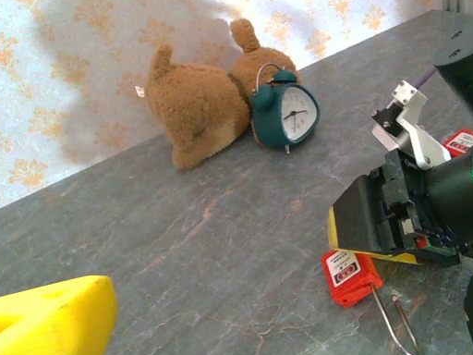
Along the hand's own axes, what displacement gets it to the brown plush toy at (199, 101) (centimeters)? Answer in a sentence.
In the tool frame, the offset from the fingertips to the brown plush toy at (199, 101) is 11.7 centimeters left, 7.1 centimeters down and 40.8 centimeters forward.
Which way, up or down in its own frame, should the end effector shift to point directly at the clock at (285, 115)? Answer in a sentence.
In the gripper's own frame, pointing straight at the clock at (285, 115) requires the gripper to move down.
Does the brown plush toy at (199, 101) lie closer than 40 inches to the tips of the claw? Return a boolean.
True
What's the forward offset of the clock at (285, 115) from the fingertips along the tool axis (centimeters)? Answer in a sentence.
The approach-axis offset between the TCP and the clock at (285, 115) is 39.7 centimeters.
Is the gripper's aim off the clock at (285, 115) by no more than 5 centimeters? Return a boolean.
False
